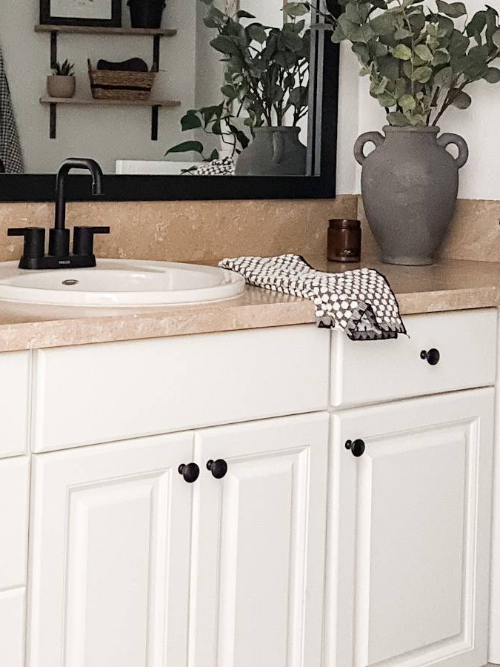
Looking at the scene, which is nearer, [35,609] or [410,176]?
[35,609]

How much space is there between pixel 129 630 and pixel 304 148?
134 centimetres

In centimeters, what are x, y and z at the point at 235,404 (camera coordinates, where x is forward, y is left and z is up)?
(205, 2, -11)

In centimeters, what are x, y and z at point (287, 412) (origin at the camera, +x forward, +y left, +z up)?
(214, -6, -13)

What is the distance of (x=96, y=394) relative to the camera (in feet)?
6.10

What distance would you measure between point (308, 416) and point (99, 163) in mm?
699

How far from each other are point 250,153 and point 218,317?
2.93 feet

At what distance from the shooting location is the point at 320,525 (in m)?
2.22

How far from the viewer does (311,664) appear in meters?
2.25

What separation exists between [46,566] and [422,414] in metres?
0.82

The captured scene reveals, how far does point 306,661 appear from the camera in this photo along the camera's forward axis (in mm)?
2235

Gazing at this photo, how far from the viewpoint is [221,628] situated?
2.10 metres

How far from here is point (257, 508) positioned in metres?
2.12

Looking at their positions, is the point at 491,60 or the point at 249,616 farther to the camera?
the point at 491,60

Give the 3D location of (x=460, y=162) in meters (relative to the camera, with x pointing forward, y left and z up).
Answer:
(2.81, -0.46, 0.37)

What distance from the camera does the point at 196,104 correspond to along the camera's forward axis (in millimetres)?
2647

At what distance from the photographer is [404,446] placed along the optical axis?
235 cm

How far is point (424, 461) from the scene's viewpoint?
7.84ft

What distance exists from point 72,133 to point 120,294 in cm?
66

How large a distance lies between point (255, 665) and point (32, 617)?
463 millimetres

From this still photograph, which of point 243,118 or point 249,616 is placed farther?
point 243,118
